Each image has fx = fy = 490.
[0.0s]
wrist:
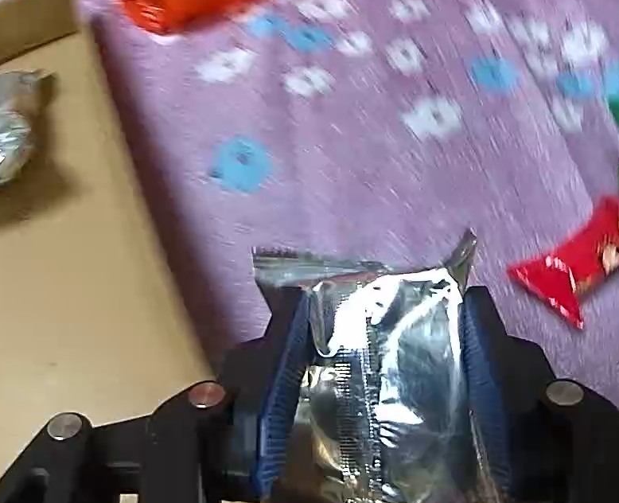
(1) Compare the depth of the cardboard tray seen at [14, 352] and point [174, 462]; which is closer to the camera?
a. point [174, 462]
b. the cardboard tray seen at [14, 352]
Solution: a
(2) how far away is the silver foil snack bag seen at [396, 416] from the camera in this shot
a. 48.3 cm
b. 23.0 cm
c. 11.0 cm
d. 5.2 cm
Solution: c
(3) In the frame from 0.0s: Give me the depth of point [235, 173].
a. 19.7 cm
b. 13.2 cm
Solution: a
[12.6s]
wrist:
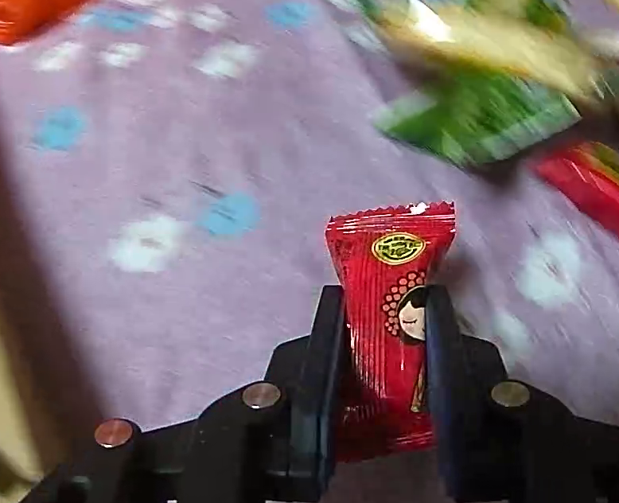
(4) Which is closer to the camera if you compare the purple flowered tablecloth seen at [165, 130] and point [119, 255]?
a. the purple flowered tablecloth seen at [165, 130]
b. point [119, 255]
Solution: b
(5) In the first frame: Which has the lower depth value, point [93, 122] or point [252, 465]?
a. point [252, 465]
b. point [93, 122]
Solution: a
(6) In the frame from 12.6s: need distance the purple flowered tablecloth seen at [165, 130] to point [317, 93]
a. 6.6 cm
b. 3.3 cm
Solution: a
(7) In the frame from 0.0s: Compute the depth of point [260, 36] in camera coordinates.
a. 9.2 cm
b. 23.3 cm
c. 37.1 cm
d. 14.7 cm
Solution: b
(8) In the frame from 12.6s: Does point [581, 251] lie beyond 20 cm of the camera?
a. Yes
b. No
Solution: b
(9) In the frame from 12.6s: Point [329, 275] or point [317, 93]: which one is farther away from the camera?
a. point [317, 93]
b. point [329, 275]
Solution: a
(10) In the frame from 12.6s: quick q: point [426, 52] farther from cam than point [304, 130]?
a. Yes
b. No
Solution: b
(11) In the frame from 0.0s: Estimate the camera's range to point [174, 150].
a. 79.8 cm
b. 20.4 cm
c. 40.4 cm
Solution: b
